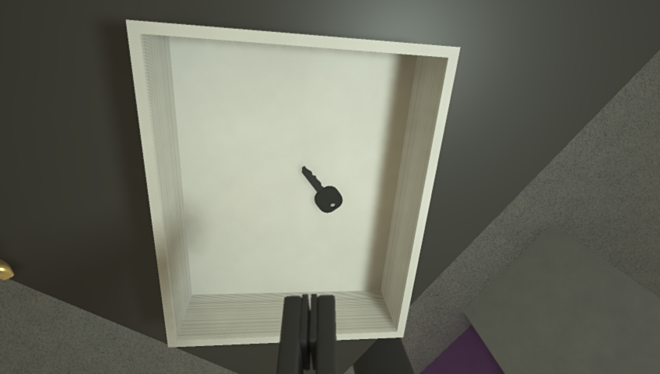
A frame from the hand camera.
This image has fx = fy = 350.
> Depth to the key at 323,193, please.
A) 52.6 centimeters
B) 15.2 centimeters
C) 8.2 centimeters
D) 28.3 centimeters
D)
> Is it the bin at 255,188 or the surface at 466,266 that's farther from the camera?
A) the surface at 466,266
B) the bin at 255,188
A)
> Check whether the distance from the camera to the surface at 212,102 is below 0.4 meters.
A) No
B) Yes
B)
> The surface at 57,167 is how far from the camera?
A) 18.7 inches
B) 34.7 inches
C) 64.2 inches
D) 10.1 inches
D)
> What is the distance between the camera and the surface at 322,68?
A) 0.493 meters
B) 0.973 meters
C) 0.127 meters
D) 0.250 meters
D)
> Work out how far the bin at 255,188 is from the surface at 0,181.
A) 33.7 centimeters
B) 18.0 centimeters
B)
